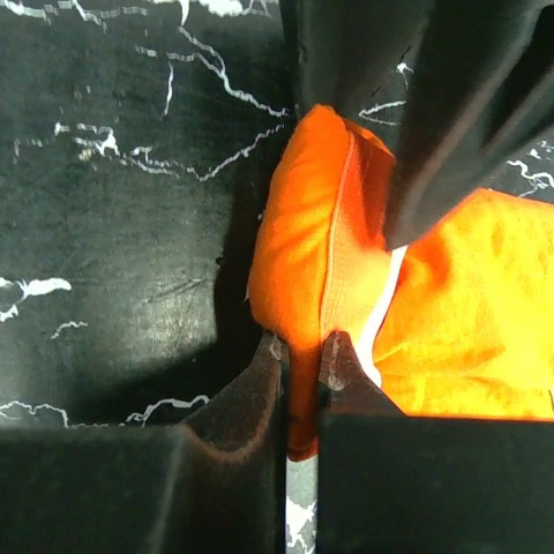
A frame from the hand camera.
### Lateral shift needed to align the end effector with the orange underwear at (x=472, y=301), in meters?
Best guess: 0.053 m to the right.

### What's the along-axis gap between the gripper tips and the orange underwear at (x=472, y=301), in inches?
Close to 0.7 in.

